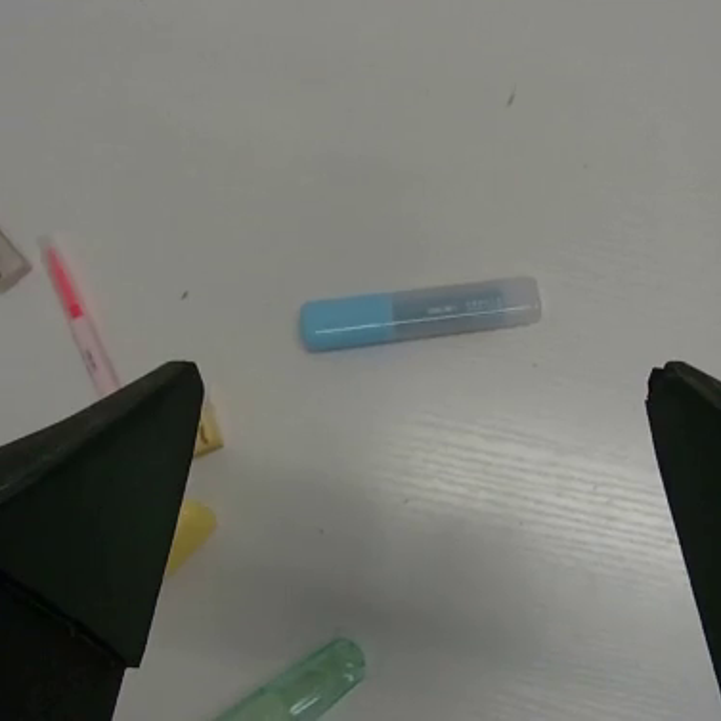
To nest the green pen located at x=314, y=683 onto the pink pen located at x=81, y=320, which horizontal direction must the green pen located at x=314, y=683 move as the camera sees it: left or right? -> left
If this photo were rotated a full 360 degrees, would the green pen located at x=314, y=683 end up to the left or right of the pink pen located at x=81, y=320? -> right
